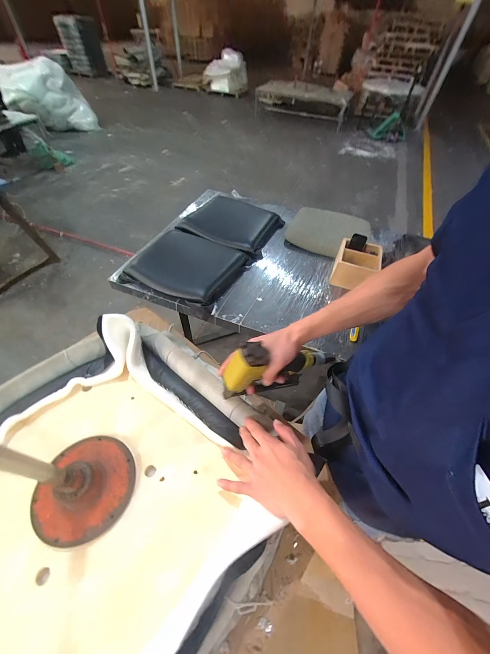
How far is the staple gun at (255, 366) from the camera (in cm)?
46.4
